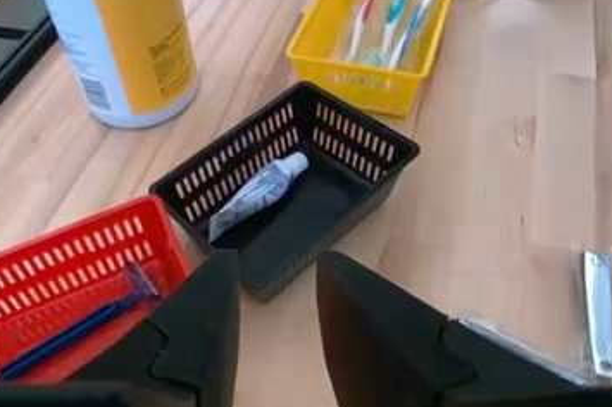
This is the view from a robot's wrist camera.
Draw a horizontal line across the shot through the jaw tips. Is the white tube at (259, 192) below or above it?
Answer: In the shot, the white tube at (259, 192) is above the jaw tips.
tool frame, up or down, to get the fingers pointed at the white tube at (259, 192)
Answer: Move the gripper down.
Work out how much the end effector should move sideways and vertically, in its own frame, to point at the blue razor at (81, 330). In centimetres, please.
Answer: Go 10.8 centimetres to the left and 16.2 centimetres down.
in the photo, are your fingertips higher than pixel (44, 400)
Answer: Yes.
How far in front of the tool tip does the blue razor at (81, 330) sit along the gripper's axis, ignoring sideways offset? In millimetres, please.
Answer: 216 millimetres forward.
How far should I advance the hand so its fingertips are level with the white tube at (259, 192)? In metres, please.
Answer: 0.279 metres along the approach axis.
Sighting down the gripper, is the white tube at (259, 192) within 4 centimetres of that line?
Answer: No.
